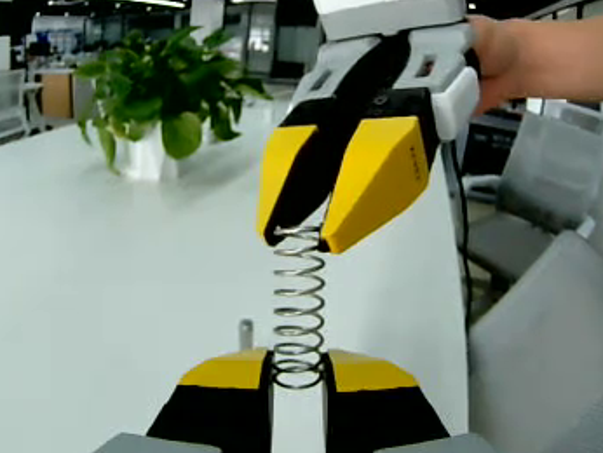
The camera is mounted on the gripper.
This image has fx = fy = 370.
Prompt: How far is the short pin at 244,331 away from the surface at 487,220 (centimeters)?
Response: ~150.7 centimeters

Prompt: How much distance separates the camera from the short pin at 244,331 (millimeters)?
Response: ~287 millimeters

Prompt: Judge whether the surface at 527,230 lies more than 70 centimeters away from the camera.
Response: yes

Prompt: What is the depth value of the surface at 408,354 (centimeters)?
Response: ~34.8 centimeters

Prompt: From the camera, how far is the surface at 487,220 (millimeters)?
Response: ~1510 millimeters

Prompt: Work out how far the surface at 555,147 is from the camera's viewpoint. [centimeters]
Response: ~137.3 centimeters

